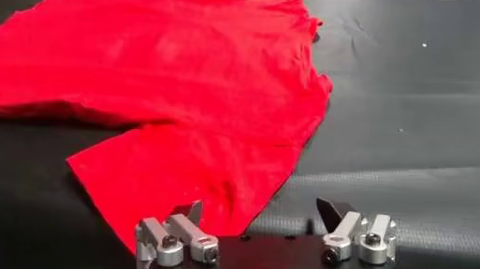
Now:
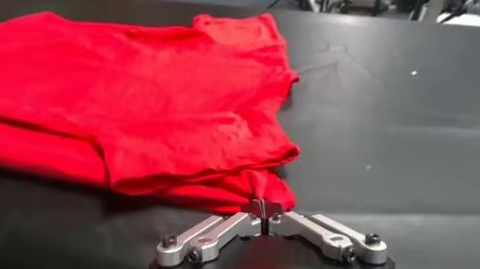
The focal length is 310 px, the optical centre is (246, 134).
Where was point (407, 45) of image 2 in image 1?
[420, 15]
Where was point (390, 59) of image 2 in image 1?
[407, 29]
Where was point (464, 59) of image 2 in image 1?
[474, 26]
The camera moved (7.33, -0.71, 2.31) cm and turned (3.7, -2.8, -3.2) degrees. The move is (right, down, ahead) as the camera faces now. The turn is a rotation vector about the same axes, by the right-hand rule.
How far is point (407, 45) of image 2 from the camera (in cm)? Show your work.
Match in image 1: (420, 15)
Lens distortion: small
Corrected for the turn = (420, 15) rotated by (-3.7, 2.8, 3.2) degrees = (442, 45)
Parallax in x = 442 - 407 = 35 px
Pixels from centre = 442 - 246 = 196 px
Depth = (focal length * move right - pixels from centre * move ahead) / parallax = (310 * 7.33 - 196 * 2.31) / 35 = (2272.3 - 452.76) / 35 = 1819.54 / 35 = 52.0 cm
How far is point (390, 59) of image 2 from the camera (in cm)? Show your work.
Match in image 1: (407, 29)
Lens distortion: small
Corrected for the turn = (407, 29) rotated by (-3.7, 2.8, 3.2) degrees = (429, 58)
Parallax in x = 429 - 390 = 39 px
Pixels from centre = 429 - 246 = 183 px
Depth = (focal length * move right - pixels from centre * move ahead) / parallax = (310 * 7.33 - 183 * 2.31) / 39 = (2272.3 - 422.73) / 39 = 1849.57 / 39 = 47.4 cm
